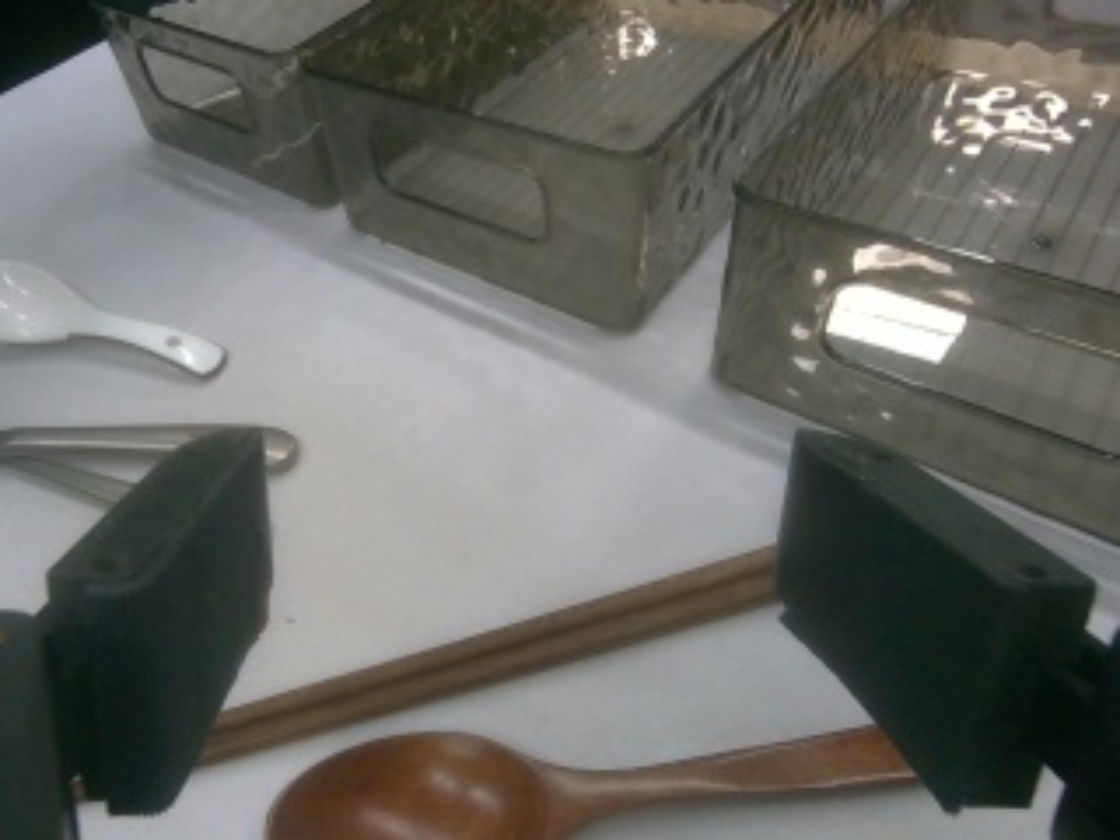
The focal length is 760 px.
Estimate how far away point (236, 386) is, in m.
0.298
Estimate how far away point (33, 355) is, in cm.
32.6
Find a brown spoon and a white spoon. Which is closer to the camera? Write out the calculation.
Brown spoon: pixel (435, 785), depth: about 17.7 cm
White spoon: pixel (8, 302), depth: about 32.8 cm
Comparison: 17.7 < 32.8
Closer to the camera: brown spoon
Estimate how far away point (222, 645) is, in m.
0.082
